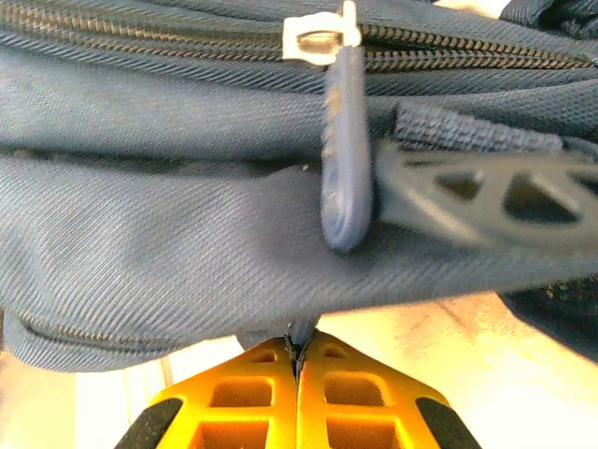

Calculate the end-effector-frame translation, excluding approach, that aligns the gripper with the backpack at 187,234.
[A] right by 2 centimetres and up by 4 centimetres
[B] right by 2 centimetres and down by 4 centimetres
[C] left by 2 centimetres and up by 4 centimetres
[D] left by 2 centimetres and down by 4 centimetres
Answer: C
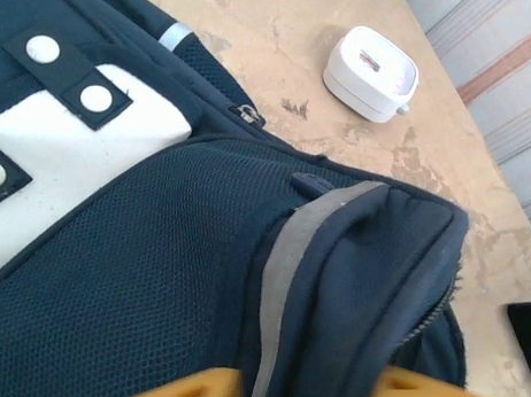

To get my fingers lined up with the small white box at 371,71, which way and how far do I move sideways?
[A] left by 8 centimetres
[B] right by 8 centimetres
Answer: B
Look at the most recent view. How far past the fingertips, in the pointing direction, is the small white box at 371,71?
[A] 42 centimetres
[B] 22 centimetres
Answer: A
